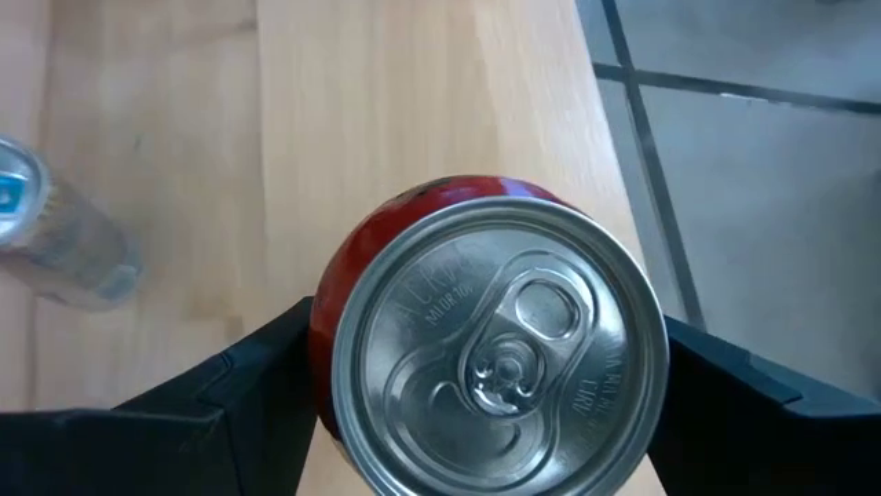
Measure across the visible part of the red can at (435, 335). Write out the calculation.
Actual size ≈ 6.3 cm
Edge pixels: (310, 335), (665, 335)
Size in pixels = 665 - 310 = 355 px
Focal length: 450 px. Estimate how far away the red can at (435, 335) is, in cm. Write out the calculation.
Distance = focal length × actual size / size in pixels = 450 × 6.3 / 355 = 8.0 cm
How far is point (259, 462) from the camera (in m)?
0.068
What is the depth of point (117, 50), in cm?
33.6
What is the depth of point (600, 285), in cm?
7.8
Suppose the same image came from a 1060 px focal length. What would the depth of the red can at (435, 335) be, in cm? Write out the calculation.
Distance = focal length × actual size / size in pixels = 1060 × 6.3 / 355 = 18.8 cm
